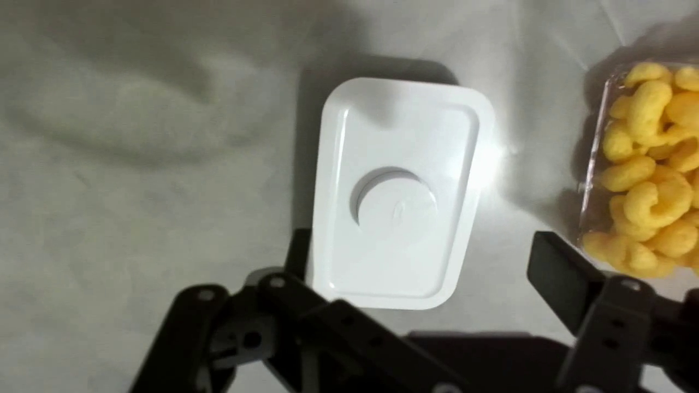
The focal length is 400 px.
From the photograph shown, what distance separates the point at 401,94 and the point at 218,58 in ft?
0.377

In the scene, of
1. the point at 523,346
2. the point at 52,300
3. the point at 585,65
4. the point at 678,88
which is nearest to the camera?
the point at 523,346

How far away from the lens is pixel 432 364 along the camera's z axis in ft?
0.247

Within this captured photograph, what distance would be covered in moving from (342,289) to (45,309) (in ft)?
0.783

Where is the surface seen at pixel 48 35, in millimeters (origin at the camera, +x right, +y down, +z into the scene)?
(-179, -97, 239)

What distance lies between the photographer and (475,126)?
247 millimetres

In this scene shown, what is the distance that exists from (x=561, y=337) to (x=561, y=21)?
263 millimetres

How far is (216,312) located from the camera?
9.9 cm

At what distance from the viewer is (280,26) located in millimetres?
241

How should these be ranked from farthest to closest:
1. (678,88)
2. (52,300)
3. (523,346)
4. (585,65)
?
(52,300)
(585,65)
(678,88)
(523,346)

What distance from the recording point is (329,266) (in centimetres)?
29.7

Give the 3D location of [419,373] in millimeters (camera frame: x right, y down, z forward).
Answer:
(13, 32, 73)

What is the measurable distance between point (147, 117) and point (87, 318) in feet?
0.601

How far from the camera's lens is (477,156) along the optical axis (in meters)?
0.256

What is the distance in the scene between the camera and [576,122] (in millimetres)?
274

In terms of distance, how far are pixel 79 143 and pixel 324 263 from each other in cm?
18.3

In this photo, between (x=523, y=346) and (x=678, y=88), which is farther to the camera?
(x=678, y=88)

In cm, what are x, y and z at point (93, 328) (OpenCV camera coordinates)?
(-21.2, 10.8, 33.1)

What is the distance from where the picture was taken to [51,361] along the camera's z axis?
343 millimetres

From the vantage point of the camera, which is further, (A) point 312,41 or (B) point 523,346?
(A) point 312,41

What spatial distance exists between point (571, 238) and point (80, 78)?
0.362m

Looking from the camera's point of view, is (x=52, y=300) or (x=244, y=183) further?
(x=52, y=300)

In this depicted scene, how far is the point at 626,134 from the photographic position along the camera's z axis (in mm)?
251
